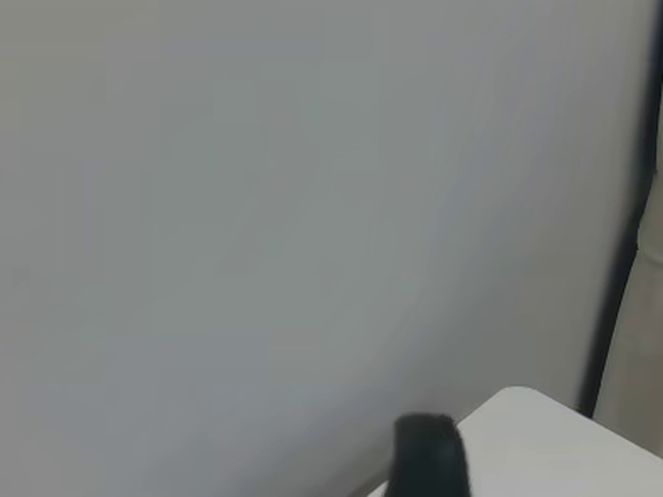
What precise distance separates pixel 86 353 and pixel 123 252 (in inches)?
2.73

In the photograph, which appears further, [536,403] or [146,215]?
[536,403]

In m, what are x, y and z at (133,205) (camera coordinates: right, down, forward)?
(-0.121, -0.026, 0.630)

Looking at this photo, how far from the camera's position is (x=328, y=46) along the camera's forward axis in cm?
71.5

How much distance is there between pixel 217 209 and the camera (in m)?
0.693

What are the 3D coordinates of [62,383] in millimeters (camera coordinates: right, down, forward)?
(-168, 85, 644)

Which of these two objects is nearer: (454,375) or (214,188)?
(214,188)

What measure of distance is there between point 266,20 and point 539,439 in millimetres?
511

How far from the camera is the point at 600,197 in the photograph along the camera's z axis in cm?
123.9

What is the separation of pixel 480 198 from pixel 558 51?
160 millimetres

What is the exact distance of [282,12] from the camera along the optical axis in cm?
66.6

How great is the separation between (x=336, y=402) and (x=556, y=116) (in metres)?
0.374

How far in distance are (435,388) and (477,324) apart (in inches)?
3.32

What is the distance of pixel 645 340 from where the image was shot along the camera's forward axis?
1.449 metres

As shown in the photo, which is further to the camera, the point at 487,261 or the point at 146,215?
the point at 487,261

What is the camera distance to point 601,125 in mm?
1149

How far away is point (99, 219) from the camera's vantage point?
0.613 metres

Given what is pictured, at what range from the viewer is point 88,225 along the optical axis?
1.993 ft

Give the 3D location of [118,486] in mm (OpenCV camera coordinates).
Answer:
(-151, 169, 731)

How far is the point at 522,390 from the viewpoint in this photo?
103.1 centimetres

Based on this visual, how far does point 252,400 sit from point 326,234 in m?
0.146
